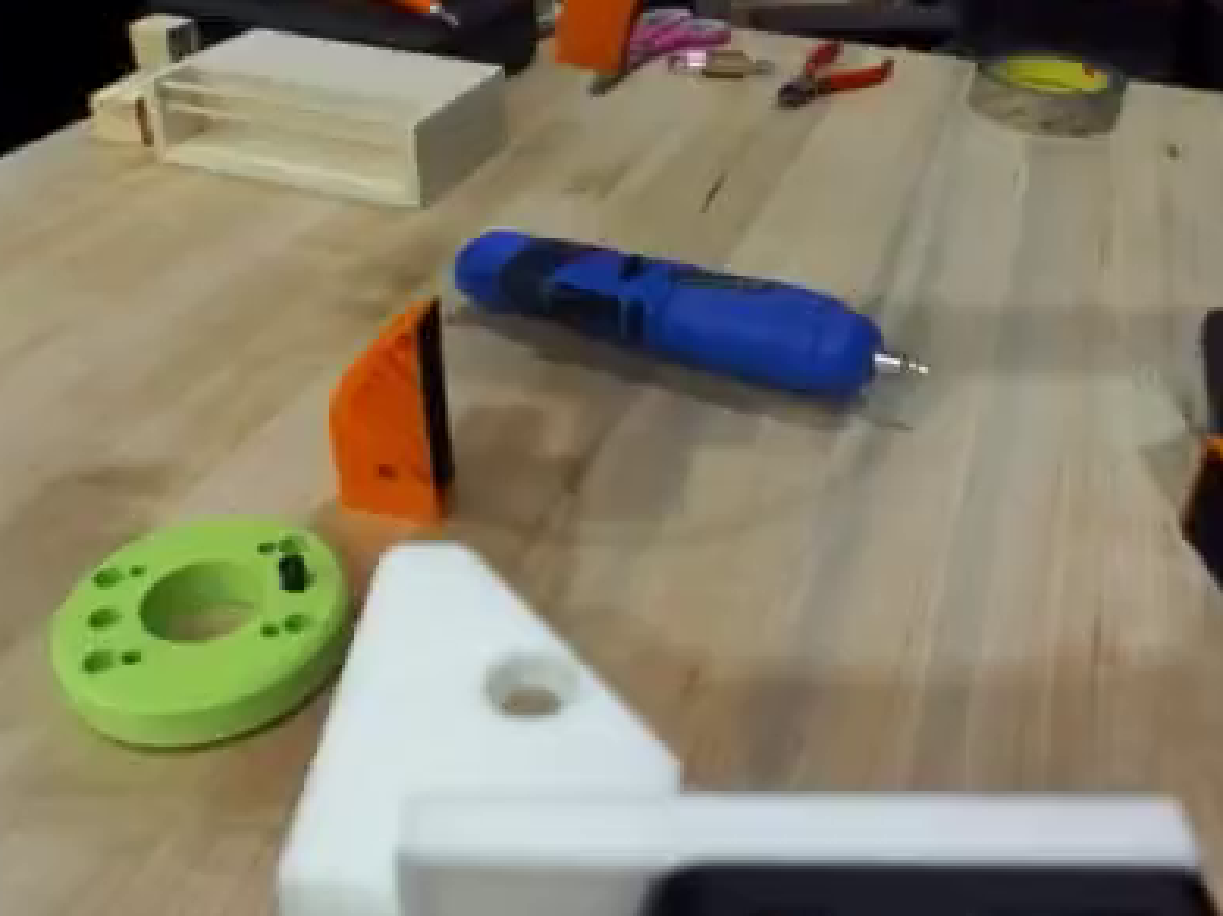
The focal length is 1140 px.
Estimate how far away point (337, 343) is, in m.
0.533
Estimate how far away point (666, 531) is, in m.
0.430
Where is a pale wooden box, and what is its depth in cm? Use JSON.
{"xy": [318, 111], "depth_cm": 65.7}
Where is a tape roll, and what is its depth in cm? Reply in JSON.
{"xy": [1052, 92], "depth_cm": 79.1}
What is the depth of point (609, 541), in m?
0.423
